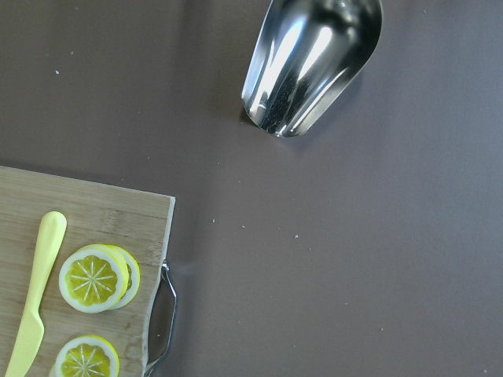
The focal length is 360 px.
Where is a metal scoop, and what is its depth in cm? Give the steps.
Position in the image: (315, 43)
Edges: (256, 45), (354, 76)
Apparent size = sqrt((354 - 256)^2 + (76 - 45)^2) = 103 px
Physical size ≈ 8.9 cm
Distance from the camera = focal length * physical size / apparent size = 360 * 8.9 / 103 = 31.1 cm
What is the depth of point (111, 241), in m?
0.332
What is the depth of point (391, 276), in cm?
34.3
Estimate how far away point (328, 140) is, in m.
0.342
